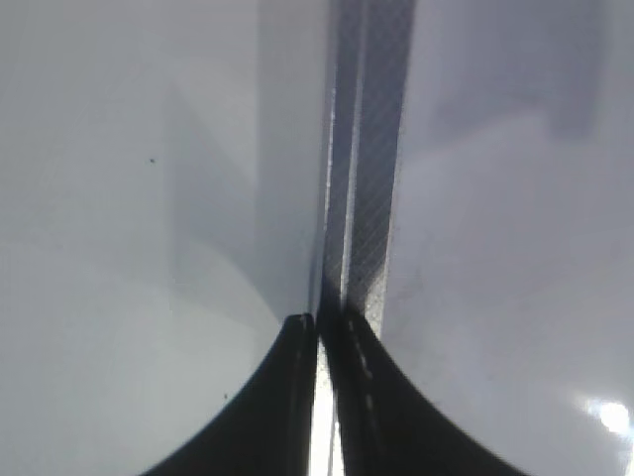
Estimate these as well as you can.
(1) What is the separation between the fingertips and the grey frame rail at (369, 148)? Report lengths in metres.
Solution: 0.055 metres away.
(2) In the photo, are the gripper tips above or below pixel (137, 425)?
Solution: In the photo, the gripper tips are above pixel (137, 425).
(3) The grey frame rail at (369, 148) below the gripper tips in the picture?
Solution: No.
